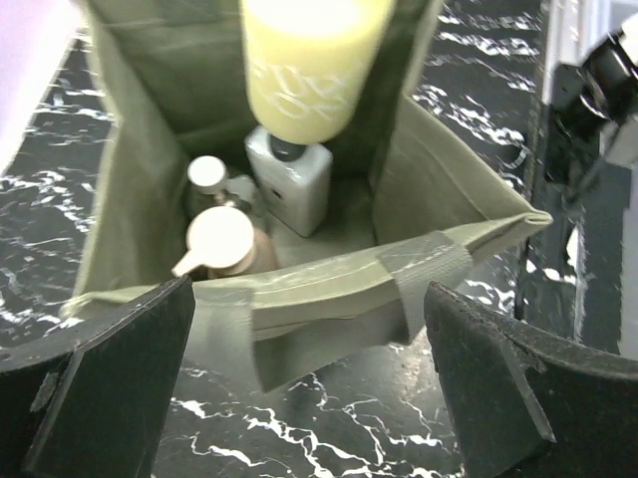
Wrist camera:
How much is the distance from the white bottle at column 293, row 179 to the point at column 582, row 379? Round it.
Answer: About 31 centimeters.
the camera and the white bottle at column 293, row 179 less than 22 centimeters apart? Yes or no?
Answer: no
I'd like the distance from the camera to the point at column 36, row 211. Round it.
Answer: I'd say 52 centimeters.
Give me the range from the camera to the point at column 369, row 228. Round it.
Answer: The point at column 369, row 228 sits about 50 centimeters away.
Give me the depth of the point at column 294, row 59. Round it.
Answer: The camera is 20 centimeters from the point at column 294, row 59.
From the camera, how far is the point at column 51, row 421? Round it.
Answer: Roughly 7 centimeters from the viewpoint.
